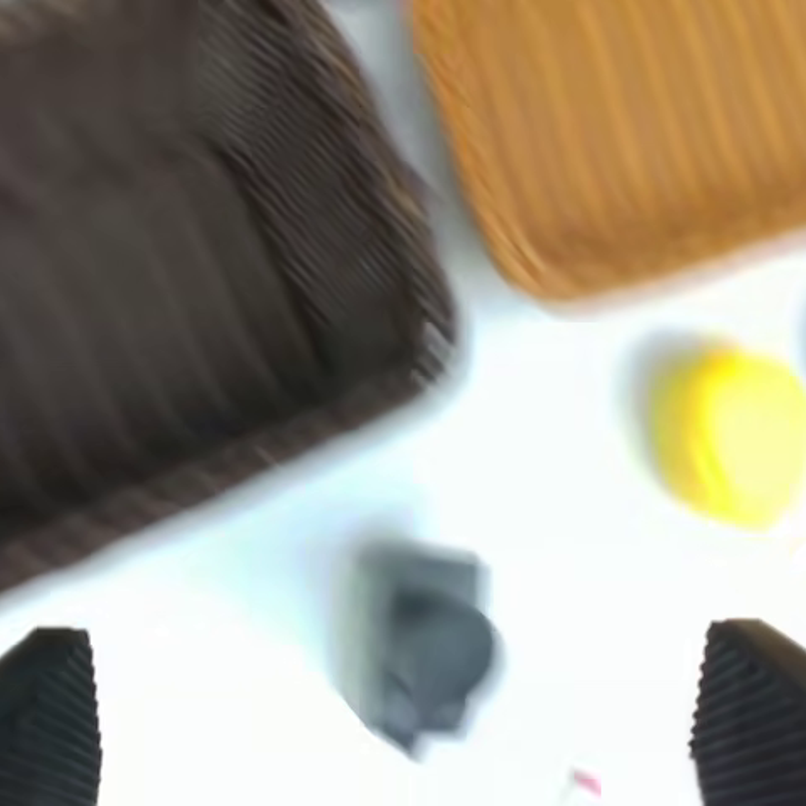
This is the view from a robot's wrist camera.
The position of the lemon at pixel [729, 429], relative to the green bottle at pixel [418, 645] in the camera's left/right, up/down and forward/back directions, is 13.1 centimeters to the right, 6.6 centimeters up and 9.8 centimeters forward.
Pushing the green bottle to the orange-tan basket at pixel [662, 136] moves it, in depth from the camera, farther
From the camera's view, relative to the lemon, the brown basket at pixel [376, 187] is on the left.
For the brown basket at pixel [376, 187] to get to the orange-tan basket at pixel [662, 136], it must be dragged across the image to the right.
